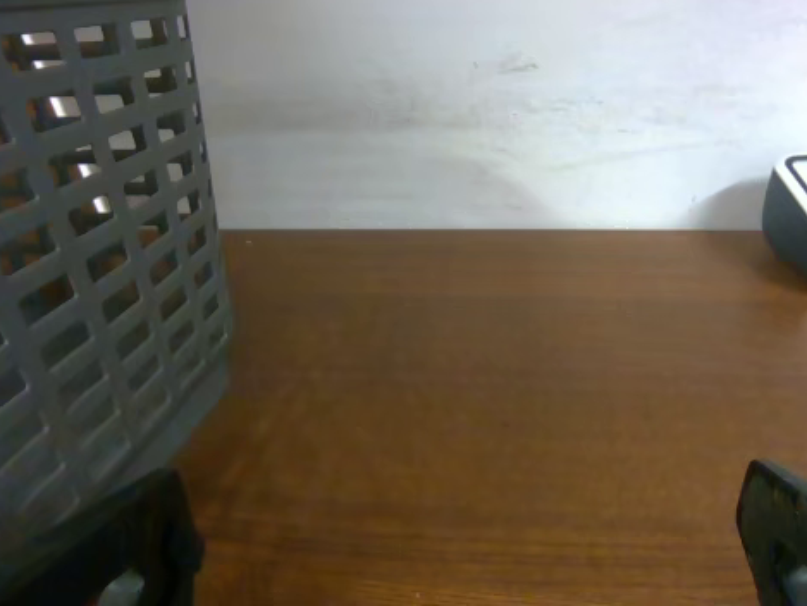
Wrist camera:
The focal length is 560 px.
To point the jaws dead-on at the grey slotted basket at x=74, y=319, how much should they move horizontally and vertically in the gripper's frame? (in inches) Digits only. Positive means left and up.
[7.1, -1.9]

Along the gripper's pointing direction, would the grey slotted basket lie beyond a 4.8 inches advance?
Yes

